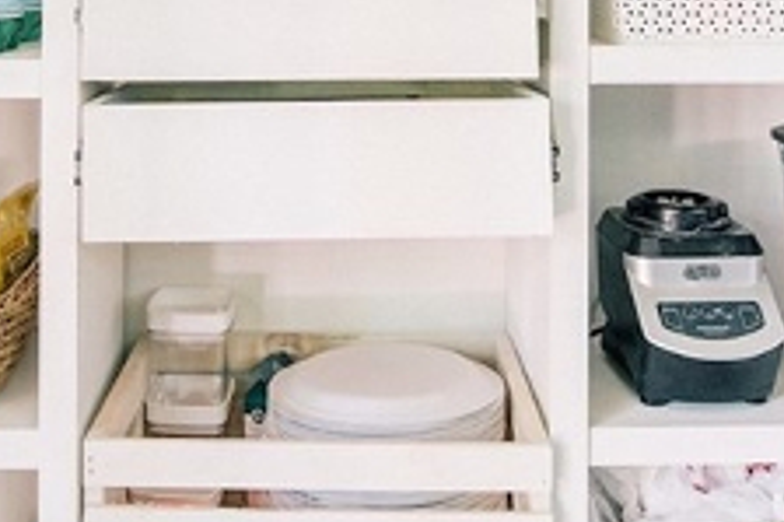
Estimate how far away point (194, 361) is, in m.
1.501
